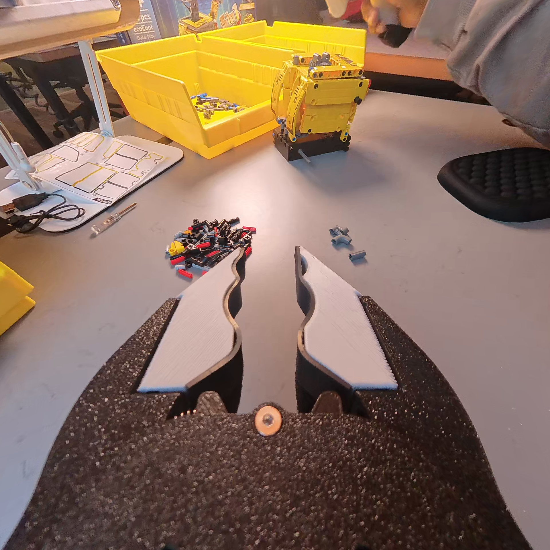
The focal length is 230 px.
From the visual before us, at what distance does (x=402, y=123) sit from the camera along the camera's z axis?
43.8 centimetres

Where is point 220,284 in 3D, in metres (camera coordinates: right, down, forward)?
(-0.024, 0.004, 0.103)

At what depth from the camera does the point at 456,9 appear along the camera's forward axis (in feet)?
0.975

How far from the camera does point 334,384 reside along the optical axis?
6.6 cm

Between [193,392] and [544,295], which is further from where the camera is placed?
[544,295]

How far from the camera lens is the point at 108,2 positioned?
0.835ft

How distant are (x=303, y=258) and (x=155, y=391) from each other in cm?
8.7

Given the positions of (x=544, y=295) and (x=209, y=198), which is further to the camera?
(x=209, y=198)

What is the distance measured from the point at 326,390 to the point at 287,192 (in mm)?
287

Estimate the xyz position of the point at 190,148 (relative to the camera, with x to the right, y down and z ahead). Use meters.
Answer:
(-0.142, -0.213, 0.388)

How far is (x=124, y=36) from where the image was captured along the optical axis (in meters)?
0.441

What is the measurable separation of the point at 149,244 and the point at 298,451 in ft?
0.887

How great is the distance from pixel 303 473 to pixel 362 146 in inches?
17.79

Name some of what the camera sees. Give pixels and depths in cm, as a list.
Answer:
- yellow bins (166,98): 33.3 cm
- grey table (416,312): 20.4 cm

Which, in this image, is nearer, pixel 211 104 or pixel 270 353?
pixel 270 353

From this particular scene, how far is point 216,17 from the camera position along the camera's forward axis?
0.505 m

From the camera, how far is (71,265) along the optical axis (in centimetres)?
24.5

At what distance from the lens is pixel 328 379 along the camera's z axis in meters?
0.067
